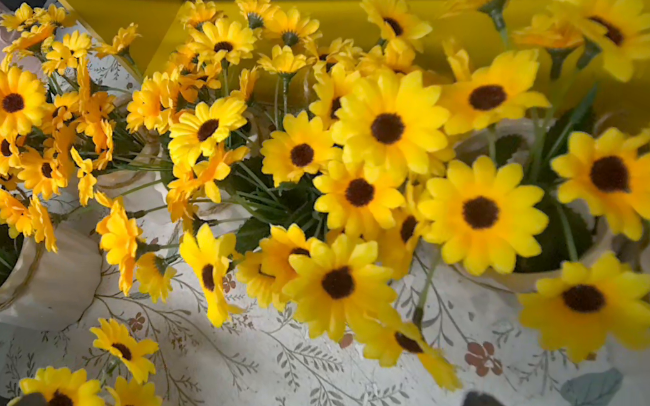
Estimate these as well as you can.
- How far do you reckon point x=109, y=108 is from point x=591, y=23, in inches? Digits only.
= 10.5
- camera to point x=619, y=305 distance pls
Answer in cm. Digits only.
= 15.0
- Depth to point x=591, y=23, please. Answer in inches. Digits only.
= 5.6
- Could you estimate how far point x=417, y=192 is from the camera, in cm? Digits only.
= 17.9
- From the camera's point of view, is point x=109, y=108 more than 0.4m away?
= No.
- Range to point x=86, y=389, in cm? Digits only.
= 20.1
